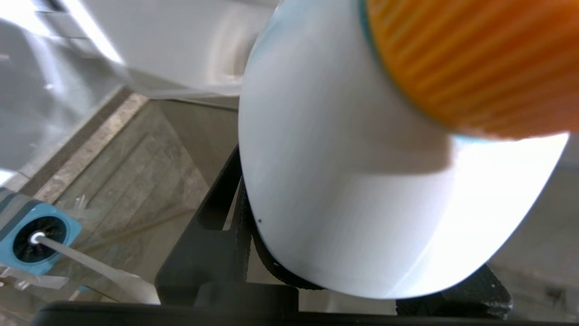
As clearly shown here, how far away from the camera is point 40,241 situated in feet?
1.42

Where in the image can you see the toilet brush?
(110, 271)

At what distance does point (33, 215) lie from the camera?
16.52 inches

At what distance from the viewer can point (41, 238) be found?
43.4 centimetres

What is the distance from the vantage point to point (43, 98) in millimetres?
553

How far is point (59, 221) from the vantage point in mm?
453
